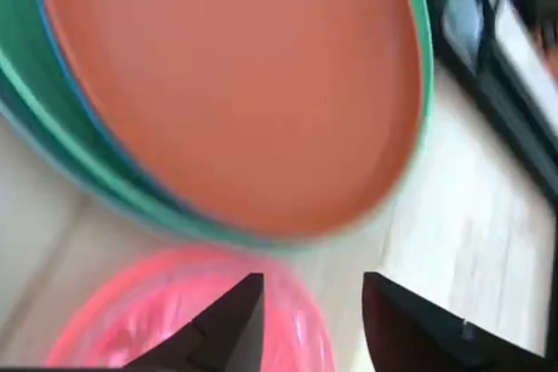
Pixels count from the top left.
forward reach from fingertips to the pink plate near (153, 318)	5 cm.
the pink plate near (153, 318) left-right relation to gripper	Left.
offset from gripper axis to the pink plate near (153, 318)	Left: 6 cm / down: 5 cm.
